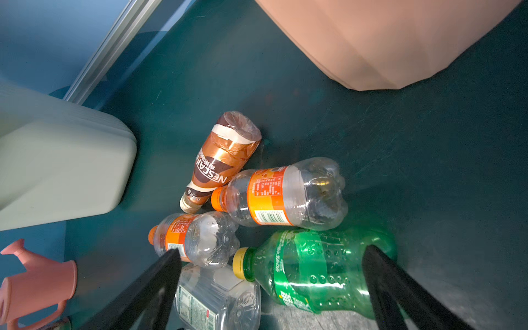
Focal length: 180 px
<question>Measured only along the gripper's pointing direction, how far away from the fingertips is the green bottle seen at (305, 266)?
1: 4 cm
2: 2 cm</question>
<answer>1</answer>
<question>Measured only along the gripper's pointing direction, how far away from the fingertips is the brown bottle seen at (230, 146)?
1: 13 cm
2: 7 cm
3: 3 cm
4: 2 cm</question>
<answer>1</answer>
<question>If the jaws kept going straight ahead, would they pass within 3 cm of the green bottle seen at (305, 266)?
1: No
2: Yes</question>
<answer>1</answer>
<question>how far should the hand go to the side and up or down to be in front of the brown bottle seen at (230, 146)
1: left: 4 cm; up: 0 cm
2: right: 4 cm; up: 0 cm</question>
<answer>1</answer>
